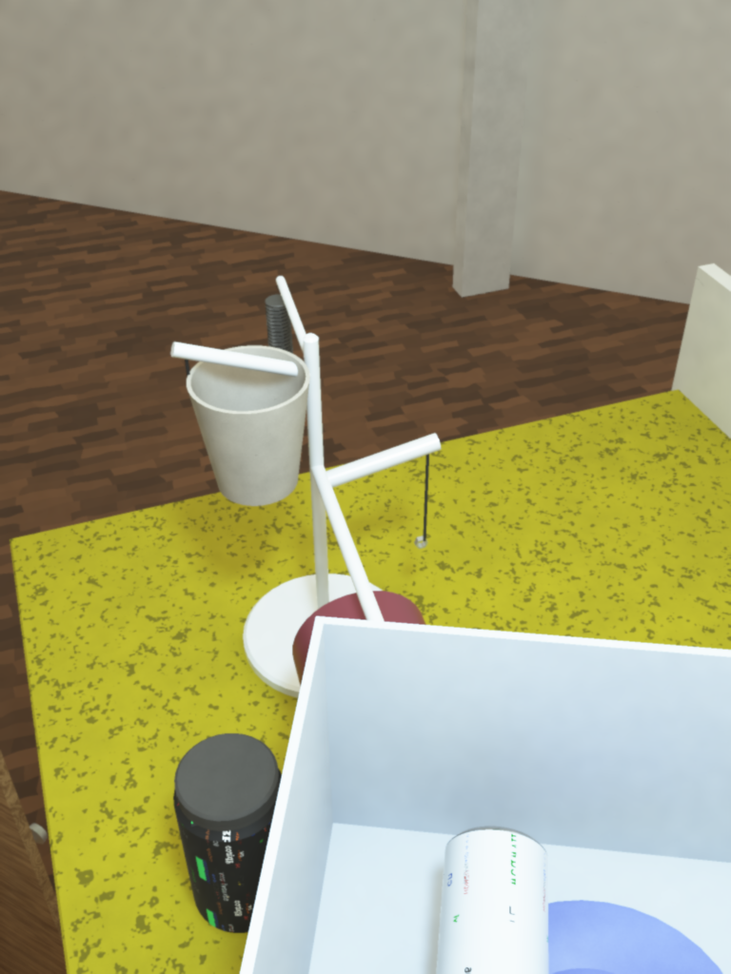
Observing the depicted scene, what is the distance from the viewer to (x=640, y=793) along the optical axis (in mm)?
709

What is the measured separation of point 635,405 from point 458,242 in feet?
6.754

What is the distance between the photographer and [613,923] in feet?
2.191

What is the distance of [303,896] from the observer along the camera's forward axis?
0.632 m

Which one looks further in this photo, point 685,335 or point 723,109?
point 723,109

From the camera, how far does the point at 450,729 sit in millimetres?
689

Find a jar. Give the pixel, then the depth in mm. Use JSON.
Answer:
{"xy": [226, 824], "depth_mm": 629}

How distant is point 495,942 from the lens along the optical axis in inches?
23.46

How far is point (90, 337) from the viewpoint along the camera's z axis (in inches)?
120.56

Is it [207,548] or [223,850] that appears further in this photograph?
[207,548]

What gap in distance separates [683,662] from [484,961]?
209 mm

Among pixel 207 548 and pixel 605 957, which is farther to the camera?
pixel 207 548

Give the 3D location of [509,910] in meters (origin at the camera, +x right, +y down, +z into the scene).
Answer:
(0.085, 0.250, 0.610)

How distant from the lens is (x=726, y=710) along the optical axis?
645mm

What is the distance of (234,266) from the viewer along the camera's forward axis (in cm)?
339.9

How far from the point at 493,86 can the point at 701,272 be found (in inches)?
75.12

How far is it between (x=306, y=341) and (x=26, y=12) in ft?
10.592

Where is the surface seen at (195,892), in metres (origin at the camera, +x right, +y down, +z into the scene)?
(-0.115, 0.275, 0.701)
